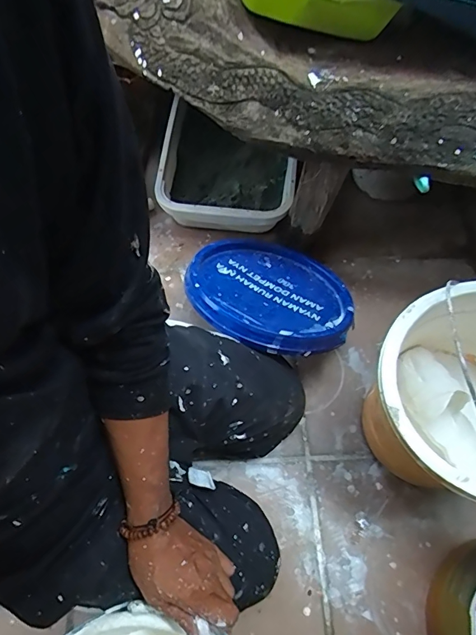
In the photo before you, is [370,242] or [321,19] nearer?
[321,19]

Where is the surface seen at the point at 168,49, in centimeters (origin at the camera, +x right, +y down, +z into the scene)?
(-10.1, -37.6, 64.6)

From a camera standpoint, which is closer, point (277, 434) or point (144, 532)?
point (144, 532)

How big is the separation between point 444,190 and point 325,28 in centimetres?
38.0

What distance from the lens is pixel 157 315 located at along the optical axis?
14.99 inches

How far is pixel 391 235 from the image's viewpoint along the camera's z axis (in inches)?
38.18

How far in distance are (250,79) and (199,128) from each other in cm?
30.8

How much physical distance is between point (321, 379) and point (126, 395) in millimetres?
488

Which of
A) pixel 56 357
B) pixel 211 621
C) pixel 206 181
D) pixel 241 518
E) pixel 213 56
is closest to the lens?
pixel 56 357

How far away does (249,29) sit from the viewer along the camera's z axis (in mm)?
653

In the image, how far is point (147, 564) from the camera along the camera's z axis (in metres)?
0.423

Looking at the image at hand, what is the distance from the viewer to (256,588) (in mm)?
548

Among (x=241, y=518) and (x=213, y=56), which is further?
(x=213, y=56)

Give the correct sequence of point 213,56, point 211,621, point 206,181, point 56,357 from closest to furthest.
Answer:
point 56,357 < point 211,621 < point 213,56 < point 206,181

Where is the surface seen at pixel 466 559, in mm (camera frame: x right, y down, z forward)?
(327, 348, 604)

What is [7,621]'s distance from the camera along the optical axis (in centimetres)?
61.3

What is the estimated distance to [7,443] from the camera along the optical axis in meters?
0.275

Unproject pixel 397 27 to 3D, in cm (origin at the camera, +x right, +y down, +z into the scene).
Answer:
(22.1, -40.0, 66.0)

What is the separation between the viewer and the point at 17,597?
0.388 meters

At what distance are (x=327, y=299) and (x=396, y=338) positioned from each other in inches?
10.13

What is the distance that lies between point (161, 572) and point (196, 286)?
1.418ft

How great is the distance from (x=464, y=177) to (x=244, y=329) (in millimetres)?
388

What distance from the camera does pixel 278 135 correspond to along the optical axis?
68.3cm
